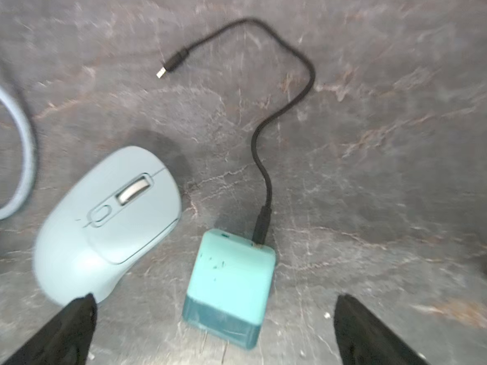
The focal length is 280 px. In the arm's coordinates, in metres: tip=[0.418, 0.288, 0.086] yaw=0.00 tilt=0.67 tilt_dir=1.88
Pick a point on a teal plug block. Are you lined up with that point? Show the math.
Teal plug block: pixel (230, 282)
Going straight down, the gripper lands at: (238, 274)
Error right in the image ≈ -0.004 m
Error up in the image ≈ -0.004 m
Image right, in the arm's axes = (cos(yaw), sin(yaw)) = (cos(0.00), sin(0.00)) = (1.000, 0.000)
Image up, in the arm's axes = (-sin(yaw), cos(yaw)) = (0.000, 1.000)
Move = error right · image right + error up · image up = -0.004 · (1.000, 0.000) + (-0.004) · (0.000, 1.000) = (-0.004, -0.004) m
New position = tip + move = (0.418, 0.288) + (-0.004, -0.004) = (0.414, 0.284) m
Length of the move = √((-0.004)² + (-0.004)²) = 0.006 m
Lined up (within 0.02 m)? 0.006 < 0.02, so yes
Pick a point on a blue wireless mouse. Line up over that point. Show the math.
Blue wireless mouse: pixel (106, 222)
Going straight down, the gripper lands at: (238, 274)
Error right in the image ≈ -0.072 m
Error up in the image ≈ 0.023 m
Image right, in the arm's axes = (cos(yaw), sin(yaw)) = (cos(0.00), sin(0.00)) = (1.000, 0.000)
Image up, in the arm's axes = (-sin(yaw), cos(yaw)) = (0.000, 1.000)
Move = error right · image right + error up · image up = -0.072 · (1.000, 0.000) + 0.023 · (0.000, 1.000) = (-0.072, 0.023) m
New position = tip + move = (0.418, 0.288) + (-0.072, 0.023) = (0.346, 0.311) m
Length of the move = √((-0.072)² + 0.023²) = 0.076 m
Already lined up (within 0.02 m)? 0.076 ≥ 0.02, so no
